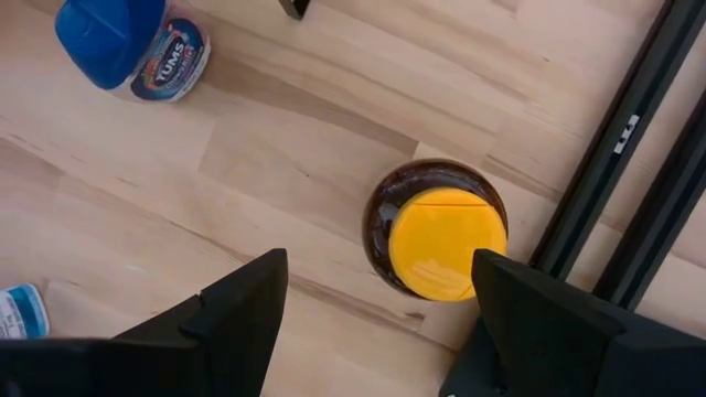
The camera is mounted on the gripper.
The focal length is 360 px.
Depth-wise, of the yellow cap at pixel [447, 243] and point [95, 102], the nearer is the yellow cap at pixel [447, 243].
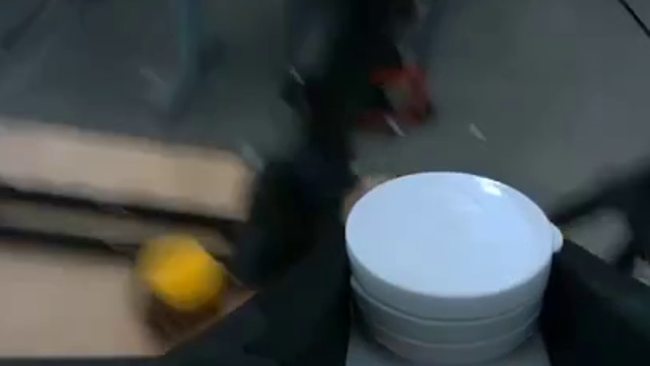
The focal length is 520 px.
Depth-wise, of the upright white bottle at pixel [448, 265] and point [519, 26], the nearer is the upright white bottle at pixel [448, 265].
